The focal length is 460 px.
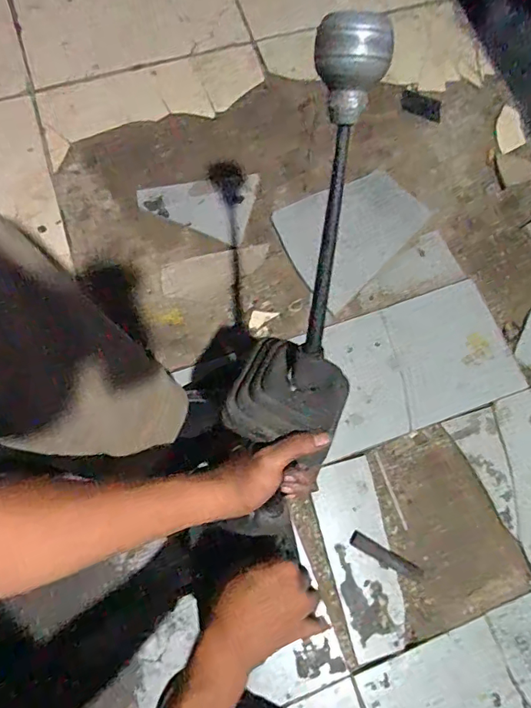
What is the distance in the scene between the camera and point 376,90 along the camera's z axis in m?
0.771

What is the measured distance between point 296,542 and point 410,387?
0.892 feet

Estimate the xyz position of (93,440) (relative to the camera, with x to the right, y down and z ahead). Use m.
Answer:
(-0.157, 0.079, 0.423)

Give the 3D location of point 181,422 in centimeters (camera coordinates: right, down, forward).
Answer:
(-9.6, 7.8, 52.7)

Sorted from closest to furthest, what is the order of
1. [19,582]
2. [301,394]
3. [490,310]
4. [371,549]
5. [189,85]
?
[19,582] < [301,394] < [371,549] < [490,310] < [189,85]

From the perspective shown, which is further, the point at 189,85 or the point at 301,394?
the point at 189,85

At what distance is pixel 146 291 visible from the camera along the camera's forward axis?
70.0cm

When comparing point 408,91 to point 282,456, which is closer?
point 282,456

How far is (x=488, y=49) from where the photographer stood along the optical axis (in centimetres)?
77.7

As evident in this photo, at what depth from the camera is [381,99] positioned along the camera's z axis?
76.8 cm

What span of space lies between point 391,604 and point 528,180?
67.5 cm

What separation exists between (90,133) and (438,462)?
0.755 metres

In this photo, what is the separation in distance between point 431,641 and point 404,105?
80.8 centimetres

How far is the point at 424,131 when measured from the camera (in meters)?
0.771

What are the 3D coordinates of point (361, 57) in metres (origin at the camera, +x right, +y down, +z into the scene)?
(0.056, -0.175, 0.272)

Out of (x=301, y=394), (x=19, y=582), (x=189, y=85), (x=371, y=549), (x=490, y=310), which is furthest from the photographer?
(x=189, y=85)

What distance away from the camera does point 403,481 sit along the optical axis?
25.69 inches

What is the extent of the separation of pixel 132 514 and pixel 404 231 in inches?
23.32

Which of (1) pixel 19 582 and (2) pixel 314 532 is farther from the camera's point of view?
(2) pixel 314 532

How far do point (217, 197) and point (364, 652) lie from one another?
0.676 m

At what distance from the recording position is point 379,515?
63.0 centimetres

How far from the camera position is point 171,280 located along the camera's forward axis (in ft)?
2.311

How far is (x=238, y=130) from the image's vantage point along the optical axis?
775mm
